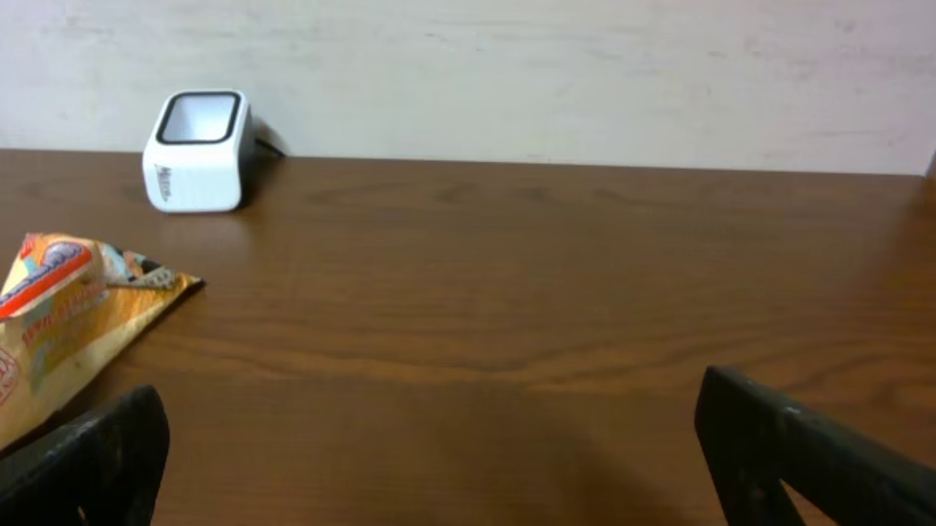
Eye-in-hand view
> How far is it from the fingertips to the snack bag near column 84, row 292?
0.291m, roughly.
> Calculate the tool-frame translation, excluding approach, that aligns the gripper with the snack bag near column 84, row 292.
It's 0.201m left and 0.087m down in the gripper's frame.
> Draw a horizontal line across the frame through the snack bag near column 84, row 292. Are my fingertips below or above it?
In the frame, the fingertips are below the snack bag near column 84, row 292.
